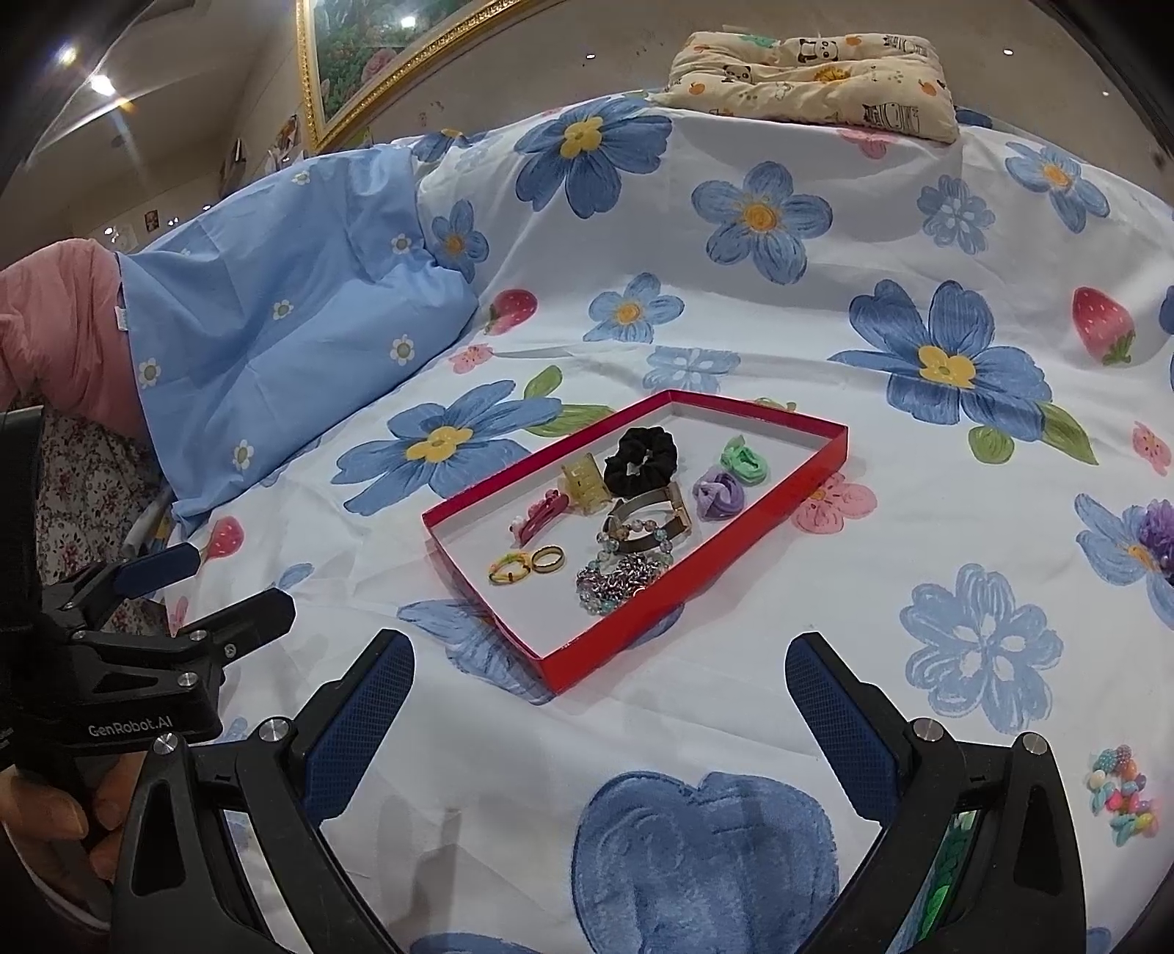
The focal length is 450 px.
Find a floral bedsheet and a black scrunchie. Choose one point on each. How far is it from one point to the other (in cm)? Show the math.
Floral bedsheet: pixel (723, 803), depth ≈ 13.0 cm
Black scrunchie: pixel (650, 448), depth ≈ 39.6 cm
Difference across the image ≈ 15.5 cm
Depth difference = 39.6 − 13.0 = 26.6 cm
Distance = √(difference across the image² + depth difference²) = √(15.5² + 26.6²) = 30.8 cm
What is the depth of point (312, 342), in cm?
61.3
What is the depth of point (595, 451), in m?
0.431
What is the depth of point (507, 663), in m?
0.237
